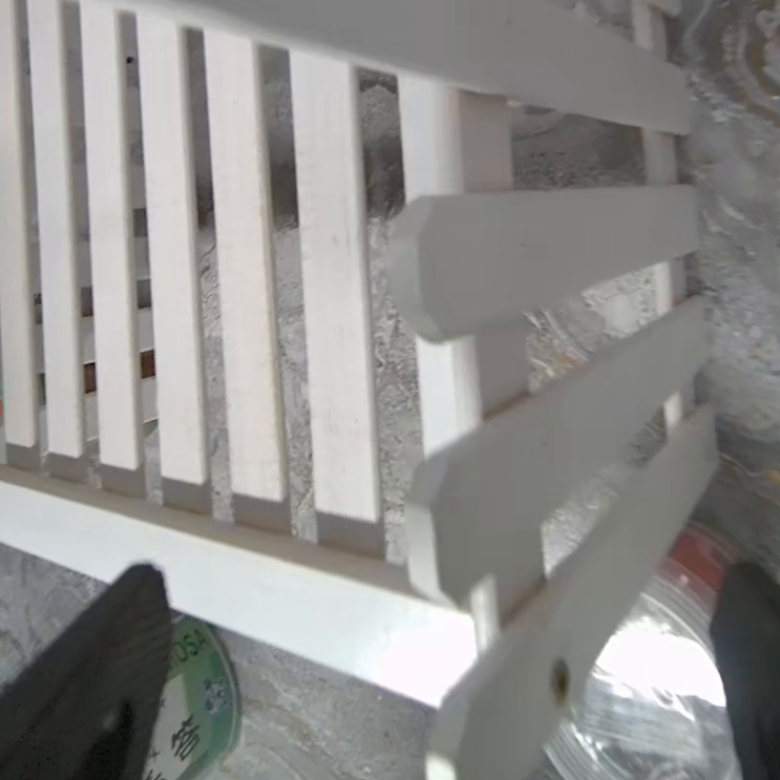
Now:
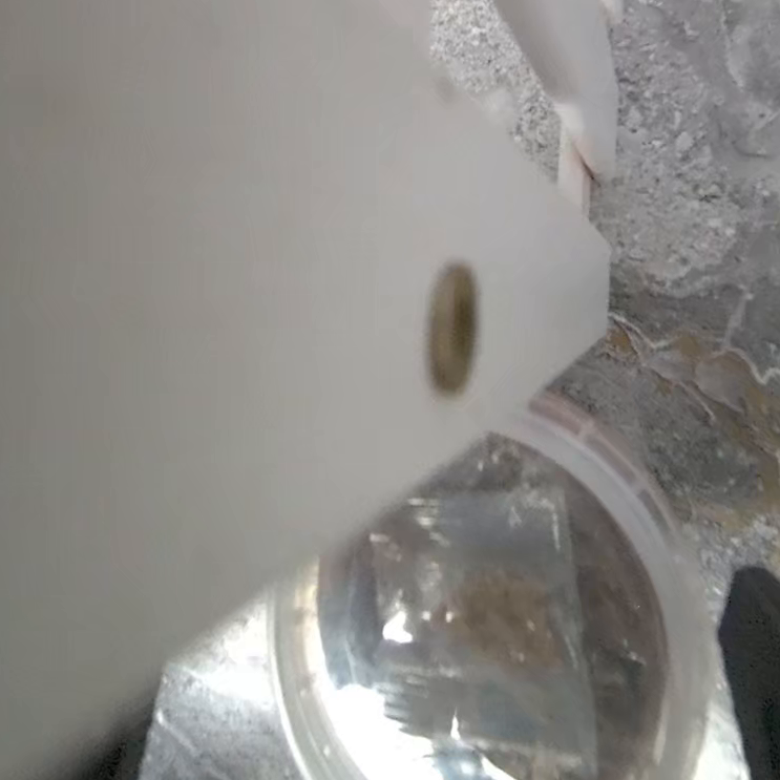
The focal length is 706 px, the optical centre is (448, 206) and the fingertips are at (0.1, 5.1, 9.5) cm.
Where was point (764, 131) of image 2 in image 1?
out of view
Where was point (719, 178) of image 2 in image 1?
out of view
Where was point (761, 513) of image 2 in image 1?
out of view
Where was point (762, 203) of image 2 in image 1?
out of view
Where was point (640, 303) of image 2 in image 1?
[739, 446]
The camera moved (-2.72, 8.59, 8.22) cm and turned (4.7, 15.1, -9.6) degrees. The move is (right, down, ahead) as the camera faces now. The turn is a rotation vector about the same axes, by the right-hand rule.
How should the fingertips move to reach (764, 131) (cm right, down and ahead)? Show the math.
Same point in image 1: out of view, so can't triangulate
Depth ≈ 16.4 cm
Right of the camera ≈ 7.4 cm
Down from the camera ≈ -1.6 cm
From the fingertips = (right, down, depth) - fingertips = (7.4, -1.6, 16.4) - (0.1, 5.1, 9.5) = (7.3, -6.7, 6.9) cm
Between the fingers? no
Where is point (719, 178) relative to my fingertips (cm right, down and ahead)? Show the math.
Same point in image 1: out of view, so can't triangulate
Depth ≈ 16.5 cm
Right of the camera = (x - centre x) × depth / focal length = (719 - 448) × 16.5 / 706 = 6.3 cm
Down from the camera = (y - centre y) × depth / focal length = (178 - 206) × 16.5 / 706 = -0.7 cm
From the fingertips = (right, down, depth) - fingertips = (6.3, -0.7, 16.5) - (0.1, 5.1, 9.5) = (6.2, -5.8, 7.0) cm
Between the fingers? no
